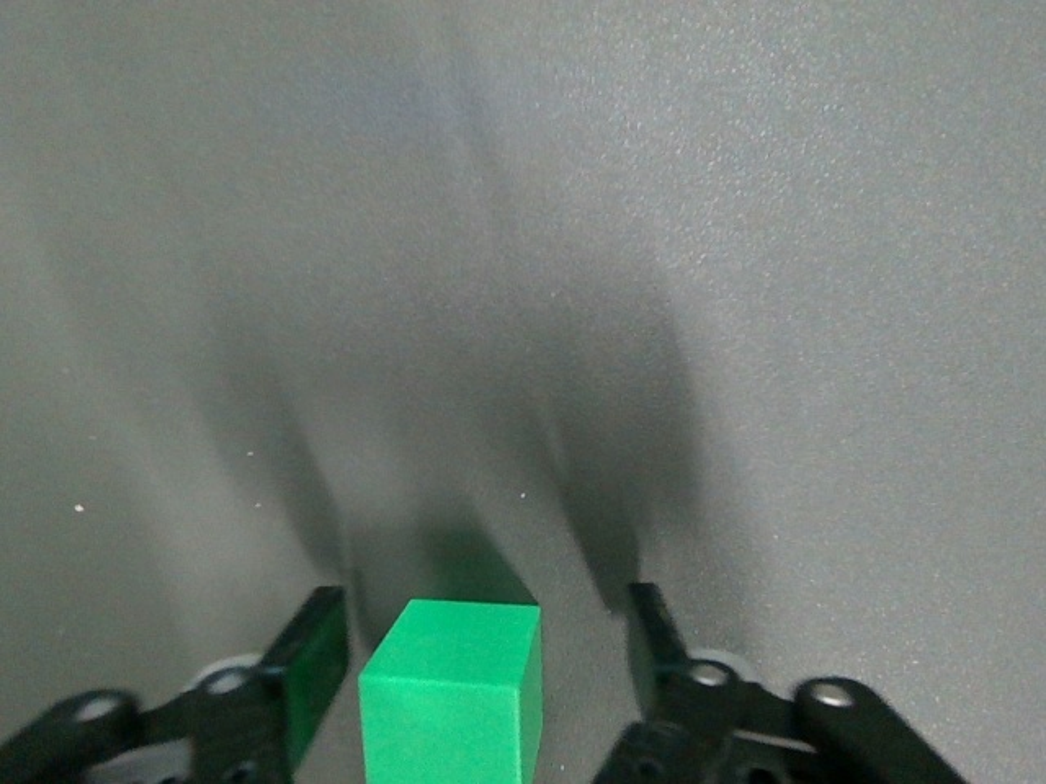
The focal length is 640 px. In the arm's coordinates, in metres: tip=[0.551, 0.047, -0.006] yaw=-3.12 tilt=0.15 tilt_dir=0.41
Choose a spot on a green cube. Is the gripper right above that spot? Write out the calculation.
Green cube: pixel (450, 699)
Going straight down, the gripper lands at: (488, 638)
Offset right in the image ≈ -0.001 m
Offset up in the image ≈ 0.006 m, after correcting for the viewing angle (in raw pixels, the point is below the landing spot)
Image right, in the arm's axes = (cos(yaw), sin(yaw)) = (cos(-3.12), sin(-3.12)) = (-1.000, -0.022)
Image up, in the arm's axes = (-sin(yaw), cos(yaw)) = (0.022, -1.000)
Move = offset right × image right + offset up × image up = -0.001 × (-1.000, -0.022) + 0.006 × (0.022, -1.000) = (0.001, -0.006) m
Goal = tip + move = (0.551, 0.047) + (0.001, -0.006) = (0.552, 0.041) m
Length of the move = √(0.001² + (-0.006)²) = 0.006 m
Lined up (within 0.02 m)? 0.006 < 0.02, so yes
